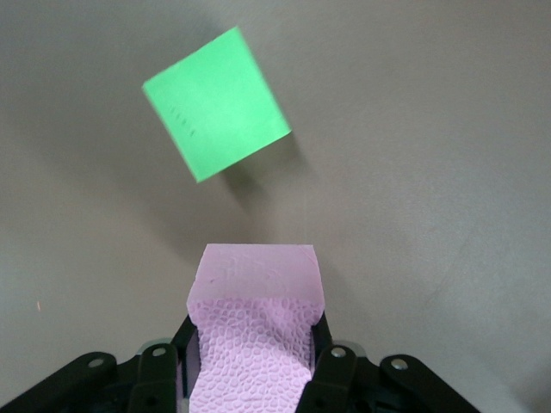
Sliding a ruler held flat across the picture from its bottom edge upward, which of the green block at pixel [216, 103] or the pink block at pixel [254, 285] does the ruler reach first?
the pink block

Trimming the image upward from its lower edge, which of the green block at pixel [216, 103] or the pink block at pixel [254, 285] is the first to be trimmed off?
the pink block

